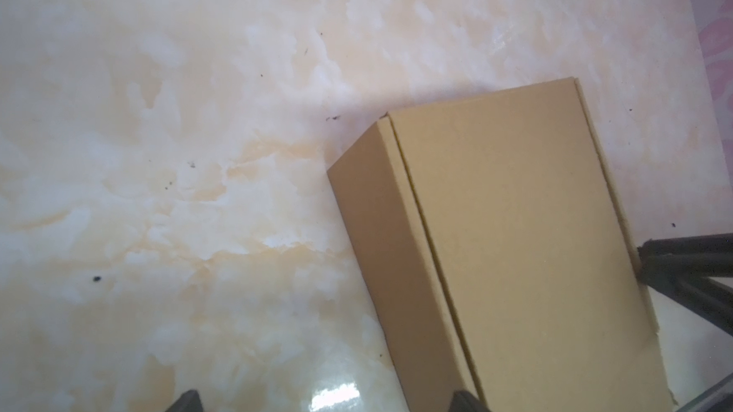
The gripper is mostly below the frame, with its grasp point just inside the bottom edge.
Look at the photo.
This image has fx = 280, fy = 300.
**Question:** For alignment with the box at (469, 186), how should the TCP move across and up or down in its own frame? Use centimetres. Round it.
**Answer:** right by 6; up by 6

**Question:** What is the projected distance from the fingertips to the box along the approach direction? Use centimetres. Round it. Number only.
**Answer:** 5

